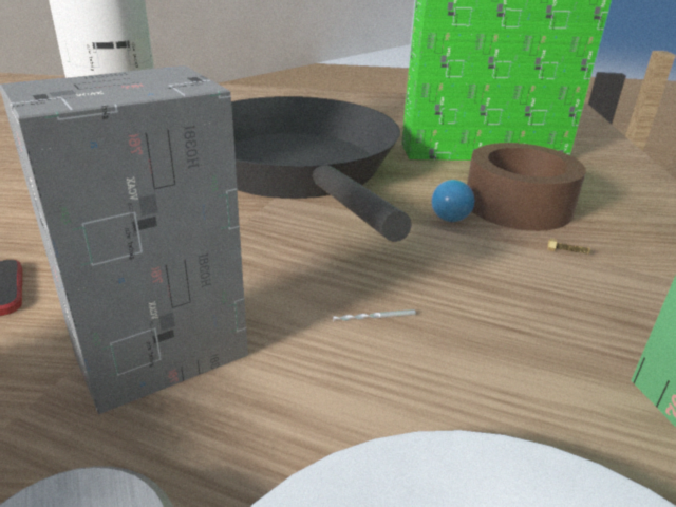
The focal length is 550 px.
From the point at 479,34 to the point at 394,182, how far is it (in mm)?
181

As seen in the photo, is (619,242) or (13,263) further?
(619,242)

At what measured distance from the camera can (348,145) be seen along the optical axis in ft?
2.24

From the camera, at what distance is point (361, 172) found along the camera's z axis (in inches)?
22.05

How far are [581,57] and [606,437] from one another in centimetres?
45.6

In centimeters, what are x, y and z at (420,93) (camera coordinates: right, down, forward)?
(9.3, -18.0, 61.7)

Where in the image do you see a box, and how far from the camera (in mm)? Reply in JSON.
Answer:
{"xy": [136, 222], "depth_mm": 268}

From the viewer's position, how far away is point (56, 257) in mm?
254

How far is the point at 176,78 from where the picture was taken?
0.28m

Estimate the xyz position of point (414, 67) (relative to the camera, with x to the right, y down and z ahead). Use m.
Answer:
(0.087, -0.212, 0.624)

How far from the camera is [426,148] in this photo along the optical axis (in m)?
0.65

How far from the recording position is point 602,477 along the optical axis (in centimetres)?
26.3

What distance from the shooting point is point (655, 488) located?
27.9 centimetres

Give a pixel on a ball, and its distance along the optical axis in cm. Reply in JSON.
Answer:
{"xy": [452, 201], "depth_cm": 49.9}

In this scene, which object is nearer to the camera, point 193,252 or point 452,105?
point 193,252

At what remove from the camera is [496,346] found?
1.212ft

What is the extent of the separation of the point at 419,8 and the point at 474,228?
0.26 metres

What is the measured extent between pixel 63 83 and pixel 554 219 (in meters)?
0.42
